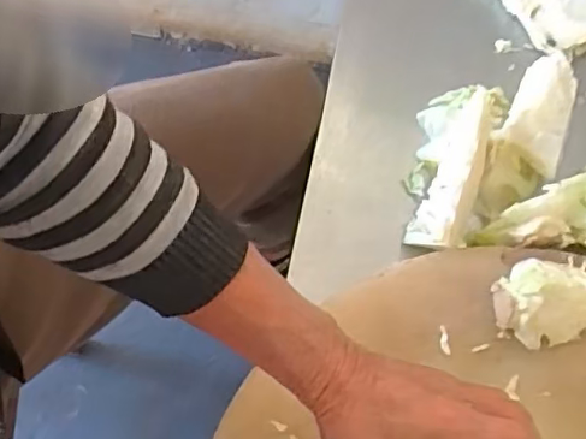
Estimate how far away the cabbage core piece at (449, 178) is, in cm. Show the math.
Edges: (464, 88), (446, 249)
Real size ≈ 11.8 cm
Size in the image = √((464 − 446)² + (249 − 88)²) = 162 px
Focal length ≈ 690 px
Depth = focal length × real size / size in the image = 690 × 11.8 / 162 = 50.3 cm
